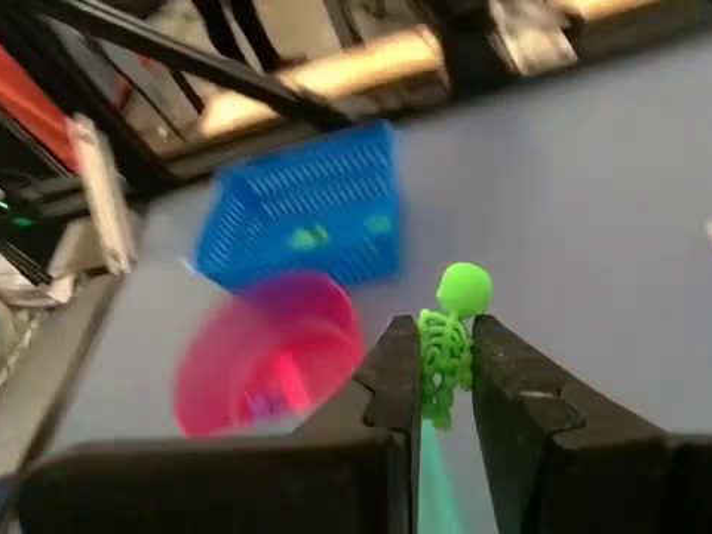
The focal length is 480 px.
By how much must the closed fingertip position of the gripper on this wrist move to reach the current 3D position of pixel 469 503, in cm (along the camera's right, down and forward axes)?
(3.6, 9.9, 12.7)

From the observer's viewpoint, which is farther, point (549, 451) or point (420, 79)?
point (420, 79)

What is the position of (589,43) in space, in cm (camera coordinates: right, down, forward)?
(21.5, -20.5, 42.2)

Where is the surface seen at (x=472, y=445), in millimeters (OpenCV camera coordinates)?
(62, 95, 252)

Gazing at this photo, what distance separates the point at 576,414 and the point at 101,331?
1.522 feet

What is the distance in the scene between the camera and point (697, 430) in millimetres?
212

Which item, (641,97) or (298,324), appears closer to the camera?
(298,324)

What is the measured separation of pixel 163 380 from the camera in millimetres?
377

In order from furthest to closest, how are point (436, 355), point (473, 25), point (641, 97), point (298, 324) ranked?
point (473, 25) > point (641, 97) > point (298, 324) > point (436, 355)

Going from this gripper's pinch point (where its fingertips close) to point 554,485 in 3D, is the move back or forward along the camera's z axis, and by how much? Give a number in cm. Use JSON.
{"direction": "back", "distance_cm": 4.7}

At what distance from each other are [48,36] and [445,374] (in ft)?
1.62

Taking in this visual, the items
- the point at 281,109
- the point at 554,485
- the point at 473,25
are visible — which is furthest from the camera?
the point at 281,109

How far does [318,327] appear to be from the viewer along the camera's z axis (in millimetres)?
339

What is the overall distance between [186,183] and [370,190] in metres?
0.24

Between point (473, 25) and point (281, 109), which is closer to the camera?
point (473, 25)

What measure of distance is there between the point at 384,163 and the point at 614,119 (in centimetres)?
18.7

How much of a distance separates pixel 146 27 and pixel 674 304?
1.517ft

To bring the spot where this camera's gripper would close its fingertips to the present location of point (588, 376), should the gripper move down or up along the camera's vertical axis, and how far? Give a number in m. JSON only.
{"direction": "down", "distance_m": 0.041}

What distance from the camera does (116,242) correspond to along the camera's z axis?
0.49 meters

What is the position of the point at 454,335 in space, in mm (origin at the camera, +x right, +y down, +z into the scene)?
(21, 14, 98)

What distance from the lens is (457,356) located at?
0.10 m

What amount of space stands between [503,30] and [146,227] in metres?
0.41

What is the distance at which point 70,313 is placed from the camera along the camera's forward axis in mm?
1964

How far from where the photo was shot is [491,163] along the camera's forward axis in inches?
15.38

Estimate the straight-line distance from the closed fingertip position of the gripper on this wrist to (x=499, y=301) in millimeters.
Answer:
207

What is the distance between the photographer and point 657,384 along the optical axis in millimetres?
232

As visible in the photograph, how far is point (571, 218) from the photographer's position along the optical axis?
12.66 inches
